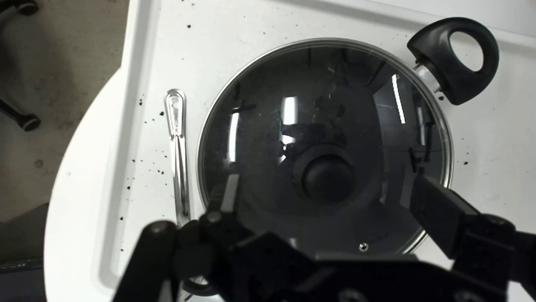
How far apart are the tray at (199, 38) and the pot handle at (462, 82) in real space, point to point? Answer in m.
0.315

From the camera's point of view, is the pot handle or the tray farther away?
tray

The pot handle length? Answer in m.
0.078

